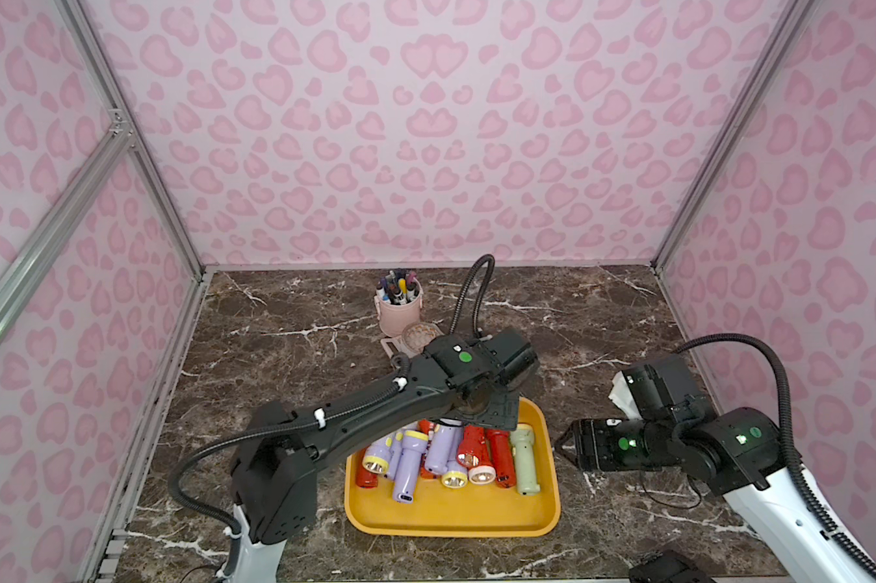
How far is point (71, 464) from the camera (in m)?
0.829
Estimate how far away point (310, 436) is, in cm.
47.5
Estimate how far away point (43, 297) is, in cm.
77.0
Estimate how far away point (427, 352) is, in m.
0.569
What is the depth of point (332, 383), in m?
1.022
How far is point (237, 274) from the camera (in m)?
1.234
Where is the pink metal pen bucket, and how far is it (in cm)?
(396, 321), 103.7 cm
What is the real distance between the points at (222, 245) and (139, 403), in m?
0.419
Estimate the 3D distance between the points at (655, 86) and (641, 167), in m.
0.181
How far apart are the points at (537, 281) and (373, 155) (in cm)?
49.7
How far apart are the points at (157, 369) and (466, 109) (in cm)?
87.8
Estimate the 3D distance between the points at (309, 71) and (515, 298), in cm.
66.5
